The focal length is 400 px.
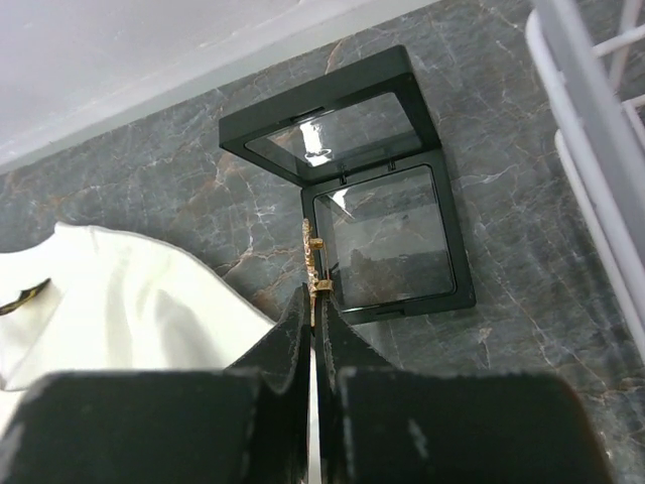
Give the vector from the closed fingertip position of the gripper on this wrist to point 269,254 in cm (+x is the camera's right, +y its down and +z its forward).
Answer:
(-2.5, -1.5, 6.0)

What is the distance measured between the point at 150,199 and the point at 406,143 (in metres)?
0.17

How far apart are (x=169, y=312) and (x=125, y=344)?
3.3cm

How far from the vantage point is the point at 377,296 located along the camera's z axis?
0.573 ft

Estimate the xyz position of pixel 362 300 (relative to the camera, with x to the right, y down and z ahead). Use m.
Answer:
(0.019, 0.026, 0.177)

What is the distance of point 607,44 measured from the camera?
11.2 centimetres

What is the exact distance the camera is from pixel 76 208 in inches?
11.29

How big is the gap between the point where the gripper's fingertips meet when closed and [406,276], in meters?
0.05

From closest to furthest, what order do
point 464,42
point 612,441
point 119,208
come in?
point 612,441 → point 464,42 → point 119,208

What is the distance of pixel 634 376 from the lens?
0.446 ft

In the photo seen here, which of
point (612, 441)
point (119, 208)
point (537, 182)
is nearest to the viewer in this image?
point (612, 441)

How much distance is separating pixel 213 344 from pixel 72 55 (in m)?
0.21

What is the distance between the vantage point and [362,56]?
0.674 feet

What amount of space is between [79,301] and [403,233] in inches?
8.61

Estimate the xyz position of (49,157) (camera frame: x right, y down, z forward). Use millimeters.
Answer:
(-218, -68, 314)

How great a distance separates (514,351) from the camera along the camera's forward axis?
6.02 inches

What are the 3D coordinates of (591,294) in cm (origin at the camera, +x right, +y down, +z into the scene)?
(10.1, 1.9, 14.5)

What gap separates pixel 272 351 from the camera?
88 millimetres

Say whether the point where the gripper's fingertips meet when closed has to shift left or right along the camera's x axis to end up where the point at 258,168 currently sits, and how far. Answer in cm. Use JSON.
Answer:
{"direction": "left", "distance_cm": 3.3}

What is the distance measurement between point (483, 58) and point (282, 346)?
0.529ft

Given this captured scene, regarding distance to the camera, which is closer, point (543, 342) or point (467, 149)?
point (543, 342)

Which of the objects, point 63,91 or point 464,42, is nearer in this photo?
point 464,42

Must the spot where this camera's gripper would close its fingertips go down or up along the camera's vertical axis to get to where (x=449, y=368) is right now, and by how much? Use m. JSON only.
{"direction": "down", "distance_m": 0.031}

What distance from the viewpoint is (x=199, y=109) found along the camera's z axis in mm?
250

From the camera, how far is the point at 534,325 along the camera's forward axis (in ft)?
0.50

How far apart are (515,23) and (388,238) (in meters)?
0.11

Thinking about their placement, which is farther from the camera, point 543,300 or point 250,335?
point 250,335
